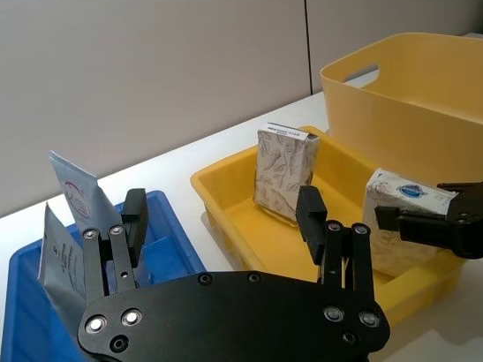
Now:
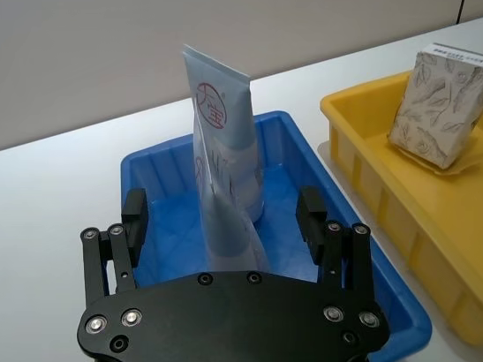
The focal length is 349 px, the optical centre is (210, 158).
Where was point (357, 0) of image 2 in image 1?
[225, 84]
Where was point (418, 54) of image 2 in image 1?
[258, 131]
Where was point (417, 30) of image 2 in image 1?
[281, 102]
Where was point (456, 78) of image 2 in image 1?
[285, 148]
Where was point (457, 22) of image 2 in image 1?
[311, 93]
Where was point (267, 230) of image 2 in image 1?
hidden
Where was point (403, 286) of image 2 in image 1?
hidden
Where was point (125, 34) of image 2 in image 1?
[14, 134]
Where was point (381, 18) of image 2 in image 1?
[249, 96]
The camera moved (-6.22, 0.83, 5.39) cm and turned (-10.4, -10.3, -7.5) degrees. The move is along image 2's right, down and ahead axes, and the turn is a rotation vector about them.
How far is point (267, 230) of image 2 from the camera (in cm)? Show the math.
Same point in image 1: hidden, so can't triangulate
Depth by eye ≈ 34.3 cm
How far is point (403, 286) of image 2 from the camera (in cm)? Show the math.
Same point in image 1: hidden, so can't triangulate
Depth by eye ≈ 21.9 cm
